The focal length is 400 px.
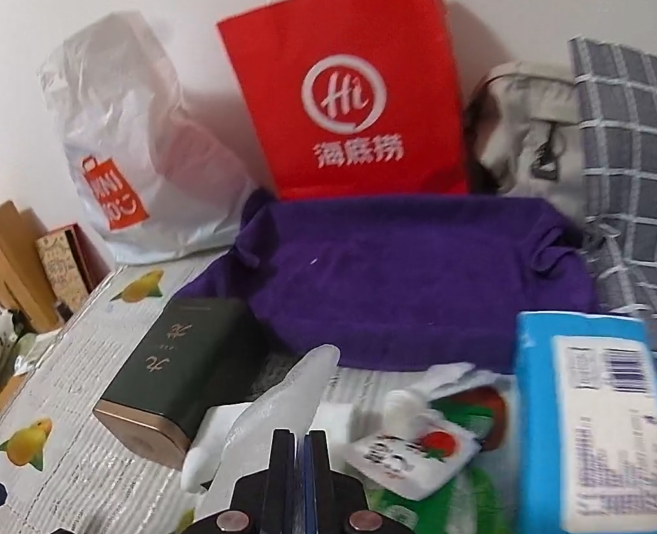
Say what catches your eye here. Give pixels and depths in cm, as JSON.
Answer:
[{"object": "grey bag", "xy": [530, 138], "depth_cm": 37.4}, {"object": "red paper bag", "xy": [348, 100], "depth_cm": 39.2}, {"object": "purple cloth", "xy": [407, 281], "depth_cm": 36.1}, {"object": "blue tissue pack", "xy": [601, 436], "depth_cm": 14.7}]

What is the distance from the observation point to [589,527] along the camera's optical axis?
115 millimetres

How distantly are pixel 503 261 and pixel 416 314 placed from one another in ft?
0.346

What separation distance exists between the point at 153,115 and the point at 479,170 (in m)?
0.362

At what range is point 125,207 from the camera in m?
0.436

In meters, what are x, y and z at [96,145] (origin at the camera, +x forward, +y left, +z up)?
(0.386, 0.256, 0.150)

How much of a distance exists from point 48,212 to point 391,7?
846mm

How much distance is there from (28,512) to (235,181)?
427 millimetres

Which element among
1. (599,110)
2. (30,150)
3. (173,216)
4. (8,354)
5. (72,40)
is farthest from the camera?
(8,354)

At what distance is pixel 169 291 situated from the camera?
44.7 centimetres

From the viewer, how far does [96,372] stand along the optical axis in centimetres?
35.8

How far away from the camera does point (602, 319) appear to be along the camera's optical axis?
0.667 ft

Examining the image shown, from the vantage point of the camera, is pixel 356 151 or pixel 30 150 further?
pixel 30 150

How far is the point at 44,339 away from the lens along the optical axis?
30.67 inches

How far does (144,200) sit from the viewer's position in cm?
42.4

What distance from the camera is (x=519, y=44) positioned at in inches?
15.87

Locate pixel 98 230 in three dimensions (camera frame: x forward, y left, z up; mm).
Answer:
(501, 323, 64)

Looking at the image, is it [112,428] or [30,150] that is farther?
[30,150]
